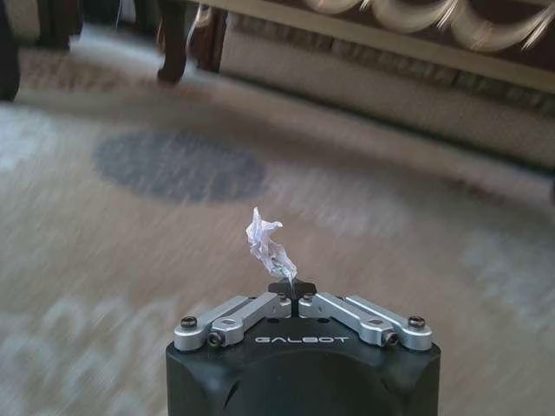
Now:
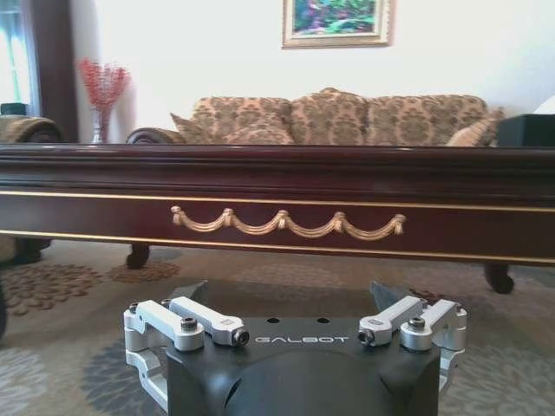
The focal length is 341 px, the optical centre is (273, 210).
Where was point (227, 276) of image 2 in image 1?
[262, 117]
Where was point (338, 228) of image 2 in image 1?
[443, 20]
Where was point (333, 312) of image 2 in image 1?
[371, 174]
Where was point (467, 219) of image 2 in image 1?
out of view
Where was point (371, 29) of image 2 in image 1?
out of view
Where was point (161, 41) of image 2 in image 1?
out of view
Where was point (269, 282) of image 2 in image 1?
[306, 133]
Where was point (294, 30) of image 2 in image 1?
out of view
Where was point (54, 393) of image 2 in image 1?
[61, 153]
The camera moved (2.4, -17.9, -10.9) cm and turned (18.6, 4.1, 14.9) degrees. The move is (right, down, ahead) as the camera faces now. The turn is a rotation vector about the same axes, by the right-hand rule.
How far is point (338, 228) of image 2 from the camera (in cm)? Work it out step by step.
In image 1: (443, 20)
Lens distortion: small
Without the rotation = (443, 20) rotated by (-18.6, -4.1, -14.9) degrees = (362, 121)
Parallax in y = 121 − 228 = -107 px
Pixels from centre = 121 − 210 = -89 px
Depth = (focal length × move down − pixels from centre × move ahead) / parallax = (341 × (-17.9) − (-89) × (-10.9)) / (-107) = (-6103.9 − 970.1) / (-107) = -7074 / (-107) = 66.1 cm
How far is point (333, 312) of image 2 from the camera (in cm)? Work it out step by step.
In image 1: (371, 174)
Lens distortion: small
Without the rotation = (371, 174) rotated by (-18.6, -4.1, -14.9) degrees = (348, 263)
Parallax in y = 263 − 312 = -49 px
Pixels from centre = 263 − 210 = 53 px
Depth = (focal length × move down − pixels from centre × move ahead) / parallax = (341 × (-17.9) − 53 × (-10.9)) / (-49) = (-6103.9 − (-577.7)) / (-49) = -5526.2 / (-49) = 112.8 cm
